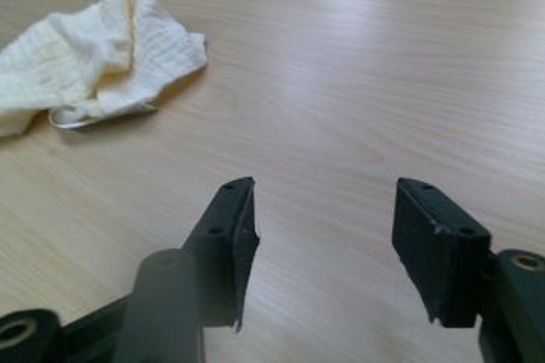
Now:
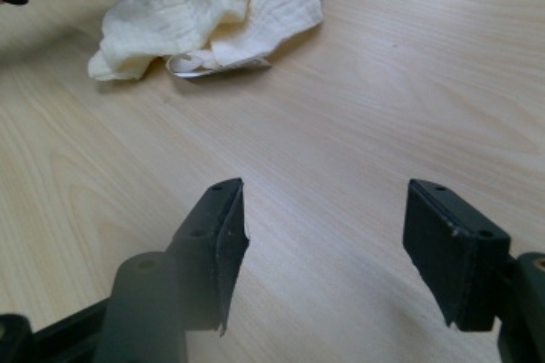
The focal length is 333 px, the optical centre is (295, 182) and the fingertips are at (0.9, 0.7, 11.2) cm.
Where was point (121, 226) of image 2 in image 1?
out of view
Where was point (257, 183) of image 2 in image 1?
[141, 222]
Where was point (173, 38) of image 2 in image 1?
[56, 90]
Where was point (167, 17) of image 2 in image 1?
[49, 70]
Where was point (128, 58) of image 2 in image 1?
[6, 114]
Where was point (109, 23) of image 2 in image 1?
out of view
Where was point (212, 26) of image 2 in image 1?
[96, 77]
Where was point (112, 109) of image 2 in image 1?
out of view
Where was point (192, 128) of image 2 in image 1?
[77, 177]
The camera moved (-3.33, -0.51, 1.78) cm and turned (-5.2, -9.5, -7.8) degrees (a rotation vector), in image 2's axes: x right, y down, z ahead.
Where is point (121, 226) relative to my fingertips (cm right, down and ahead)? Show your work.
In image 1: out of view, so can't triangulate
Depth ≈ 16.9 cm
Right of the camera = (x - centre x) × depth / focal length = (121 - 295) × 16.9 / 333 = -8.8 cm
Down from the camera = (y - centre y) × depth / focal length = (226 - 182) × 16.9 / 333 = 2.2 cm
From the fingertips = (right, down, depth) - fingertips = (-8.8, 2.2, 16.9) - (0.9, 0.7, 11.2) = (-9.7, 1.5, 5.7) cm
Between the fingers? no
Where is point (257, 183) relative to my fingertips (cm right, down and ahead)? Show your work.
In image 1: (141, 222)
Lens distortion: small
Corrected for the turn = (141, 222) rotated by (5.2, 9.5, 7.8) degrees = (202, 174)
Disparity in x = 202 - 257 = -55 px
Pixels from centre = 202 - 295 = -93 px
Depth = (focal length × move right - pixels from centre × move ahead) / disparity = (333 × (-3.33) - (-93) × 1.78) / (-55) = (-1108.89 - (-165.54)) / (-55) = -943.35 / (-55) = 17.2 cm
Right of the camera = (x - centre x) × depth / focal length = (257 - 295) × 17.2 / 333 = -2.0 cm
Down from the camera = (y - centre y) × depth / focal length = (183 - 182) × 17.2 / 333 = 0.1 cm
From the fingertips = (right, down, depth) - fingertips = (-2.0, 0.1, 17.2) - (0.9, 0.7, 11.2) = (-2.9, -0.6, 6.0) cm
Between the fingers? no
